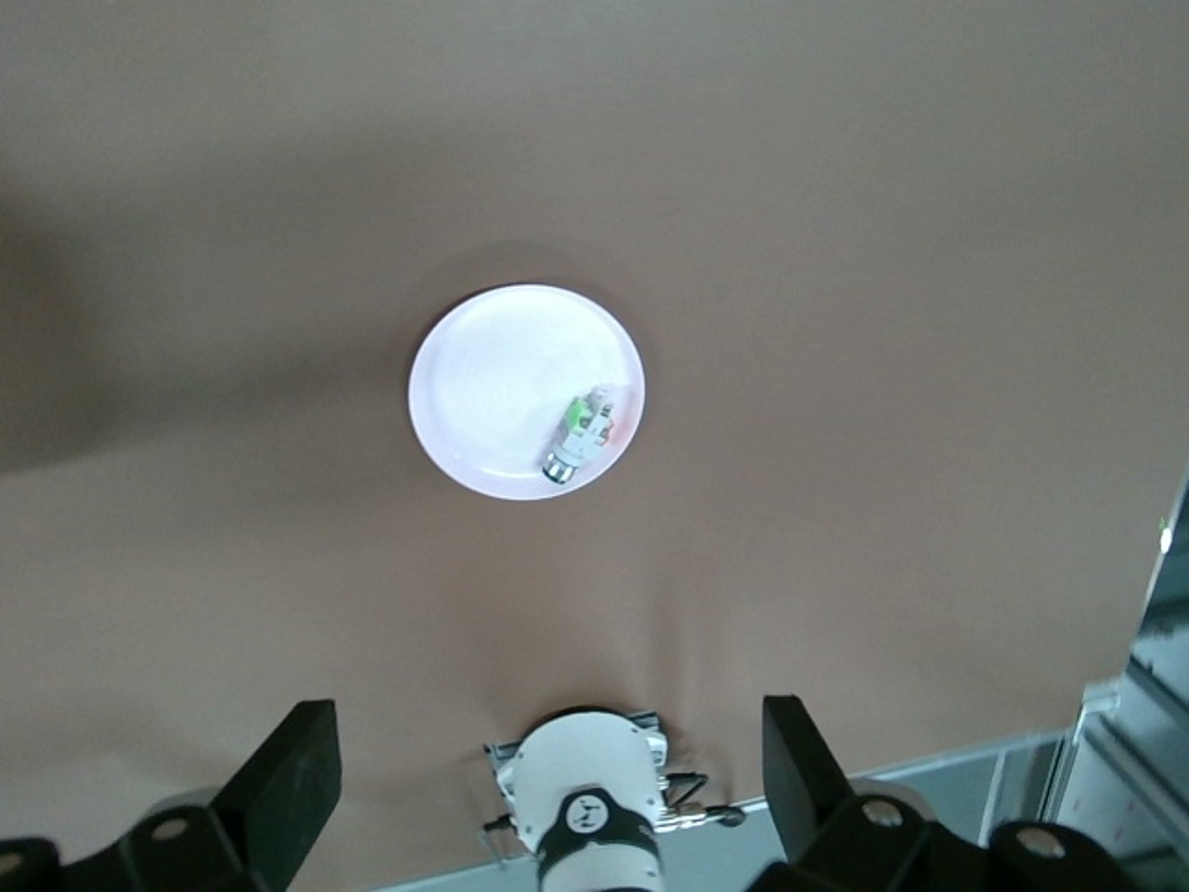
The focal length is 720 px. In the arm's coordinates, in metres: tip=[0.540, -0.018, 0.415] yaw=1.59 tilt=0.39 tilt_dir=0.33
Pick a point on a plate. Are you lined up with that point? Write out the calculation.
Plate: at (483, 383)
Going straight down, the gripper lands at: (505, 267)
Error right in the picture ≈ -0.023 m
Error up in the picture ≈ -0.090 m
Picture right, in the arm's axes = (cos(yaw), sin(yaw)) = (cos(1.59), sin(1.59)) = (-0.019, 1.000)
Picture up, in the arm's axes = (-sin(yaw), cos(yaw)) = (-1.000, -0.019)
Move = error right × picture right + error up × picture up = -0.023 × (-0.019, 1.000) + (-0.090) × (-1.000, -0.019) = (0.090, -0.021) m
New position = tip + move = (0.540, -0.018) + (0.090, -0.021) = (0.630, -0.039) m
Distance to move = √(0.090² + (-0.021)²) = 0.092 m
Lined up (within 0.02 m)? 0.092 ≥ 0.02, so no
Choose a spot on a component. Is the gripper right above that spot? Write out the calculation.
Component: at (586, 430)
Going straight down, the gripper lands at: (505, 267)
Error right in the picture ≈ 0.055 m
Error up in the picture ≈ -0.124 m
Picture right, in the arm's axes = (cos(yaw), sin(yaw)) = (cos(1.59), sin(1.59)) = (-0.019, 1.000)
Picture up, in the arm's axes = (-sin(yaw), cos(yaw)) = (-1.000, -0.019)
Move = error right × picture right + error up × picture up = 0.055 × (-0.019, 1.000) + (-0.124) × (-1.000, -0.019) = (0.123, 0.057) m
New position = tip + move = (0.540, -0.018) + (0.123, 0.057) = (0.663, 0.039) m
Distance to move = √(0.123² + 0.057²) = 0.136 m
Lined up (within 0.02 m)? 0.136 ≥ 0.02, so no
